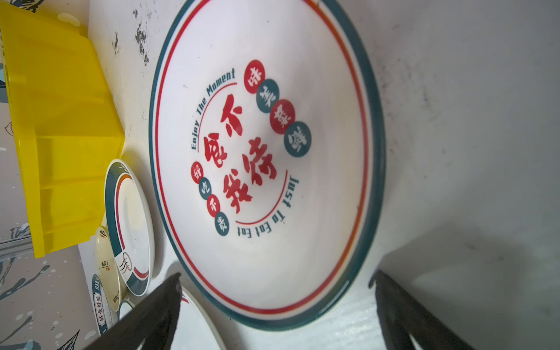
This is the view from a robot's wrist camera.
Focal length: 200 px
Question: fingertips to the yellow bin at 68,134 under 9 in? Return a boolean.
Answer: False

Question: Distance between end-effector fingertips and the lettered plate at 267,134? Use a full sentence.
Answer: The lettered plate at 267,134 sits 7.9 cm from the gripper's fingertips.

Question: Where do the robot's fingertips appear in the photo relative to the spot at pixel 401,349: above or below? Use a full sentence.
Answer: The robot's fingertips appear above the spot at pixel 401,349 in the photo.

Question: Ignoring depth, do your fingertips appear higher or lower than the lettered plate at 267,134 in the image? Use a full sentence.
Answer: The fingertips are lower in the image.

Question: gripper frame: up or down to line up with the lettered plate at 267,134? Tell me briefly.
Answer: The gripper should go up.

